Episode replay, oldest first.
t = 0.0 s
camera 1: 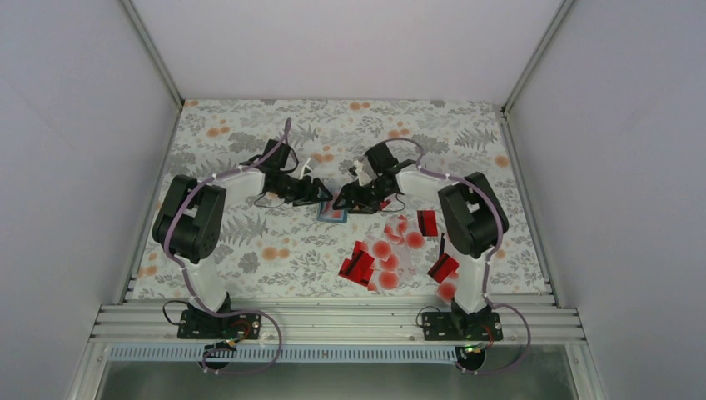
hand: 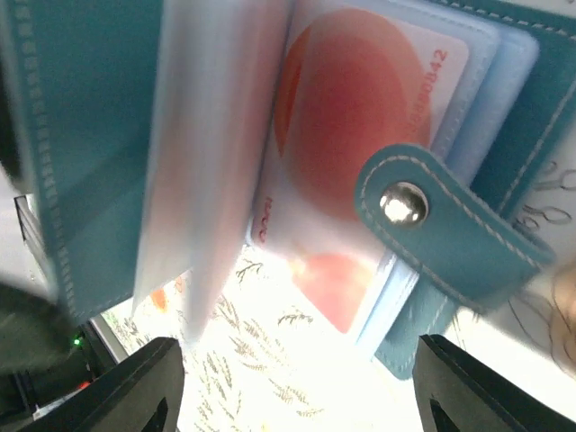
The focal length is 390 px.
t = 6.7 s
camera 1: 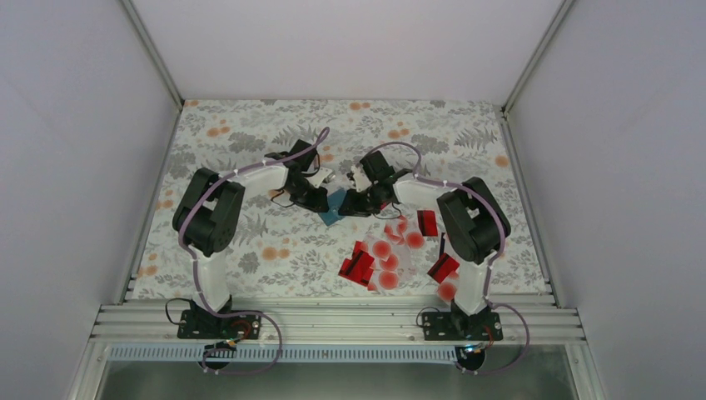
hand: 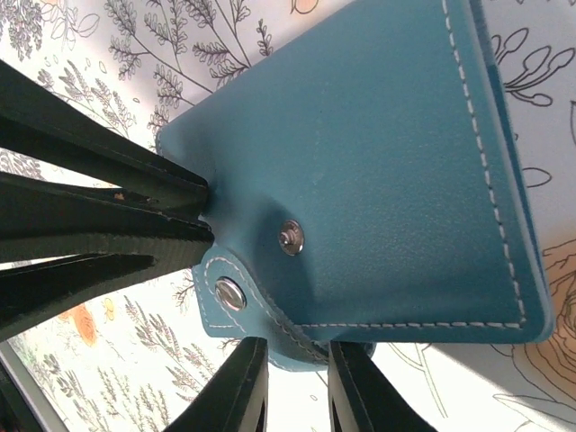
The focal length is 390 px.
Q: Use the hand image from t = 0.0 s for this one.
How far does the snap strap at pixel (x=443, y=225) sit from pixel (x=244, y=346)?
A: roughly 146 mm
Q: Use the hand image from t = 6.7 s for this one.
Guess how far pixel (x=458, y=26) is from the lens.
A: roughly 66 mm
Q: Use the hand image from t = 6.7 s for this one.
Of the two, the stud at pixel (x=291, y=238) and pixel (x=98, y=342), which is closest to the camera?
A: the stud at pixel (x=291, y=238)
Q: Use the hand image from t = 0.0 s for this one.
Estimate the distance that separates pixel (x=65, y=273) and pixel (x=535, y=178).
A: roughly 110 mm
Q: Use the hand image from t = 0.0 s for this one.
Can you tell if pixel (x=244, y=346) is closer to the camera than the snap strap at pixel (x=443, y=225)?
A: no
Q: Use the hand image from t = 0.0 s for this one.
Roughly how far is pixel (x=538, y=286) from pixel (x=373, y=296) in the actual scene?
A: roughly 40 mm
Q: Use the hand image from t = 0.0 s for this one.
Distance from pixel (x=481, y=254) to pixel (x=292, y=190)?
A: roughly 58 mm
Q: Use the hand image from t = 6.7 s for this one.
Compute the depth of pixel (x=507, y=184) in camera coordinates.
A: roughly 61 mm
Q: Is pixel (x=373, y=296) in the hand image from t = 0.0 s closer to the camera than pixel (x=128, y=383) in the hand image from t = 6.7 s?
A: yes
